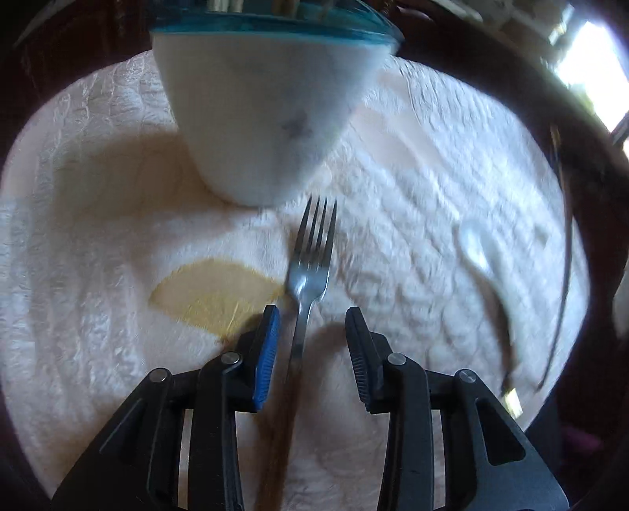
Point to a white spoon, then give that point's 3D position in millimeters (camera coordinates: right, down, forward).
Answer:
[477,252], at (150, -5, 181)

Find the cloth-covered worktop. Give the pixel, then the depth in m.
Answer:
[452, 204], 0.196 m

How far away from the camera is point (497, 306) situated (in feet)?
0.534

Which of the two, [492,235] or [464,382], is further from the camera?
[492,235]

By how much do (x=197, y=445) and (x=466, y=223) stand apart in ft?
0.793

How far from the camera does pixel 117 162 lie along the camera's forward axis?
12.7cm

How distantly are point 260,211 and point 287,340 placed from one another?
0.267 ft

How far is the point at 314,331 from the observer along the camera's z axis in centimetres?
12.7

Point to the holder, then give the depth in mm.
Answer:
[259, 118], 79 mm

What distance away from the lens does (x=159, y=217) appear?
0.130 meters

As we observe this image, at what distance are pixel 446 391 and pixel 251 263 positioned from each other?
0.115 meters

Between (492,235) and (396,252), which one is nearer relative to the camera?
(396,252)

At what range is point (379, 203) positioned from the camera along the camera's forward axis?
17.3 centimetres

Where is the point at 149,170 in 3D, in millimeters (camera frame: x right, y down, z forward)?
(-115, -62, 136)

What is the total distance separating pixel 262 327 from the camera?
0.100 metres

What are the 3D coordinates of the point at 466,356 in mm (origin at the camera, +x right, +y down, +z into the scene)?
(112, 71, 139)

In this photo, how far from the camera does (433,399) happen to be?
0.065 m

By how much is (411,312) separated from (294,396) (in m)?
0.088

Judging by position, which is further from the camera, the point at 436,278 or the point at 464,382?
the point at 436,278

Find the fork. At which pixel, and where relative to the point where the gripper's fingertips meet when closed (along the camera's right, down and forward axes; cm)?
(310, 267), offset (0.0, -2.9, 1.0)

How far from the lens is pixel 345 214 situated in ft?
0.535
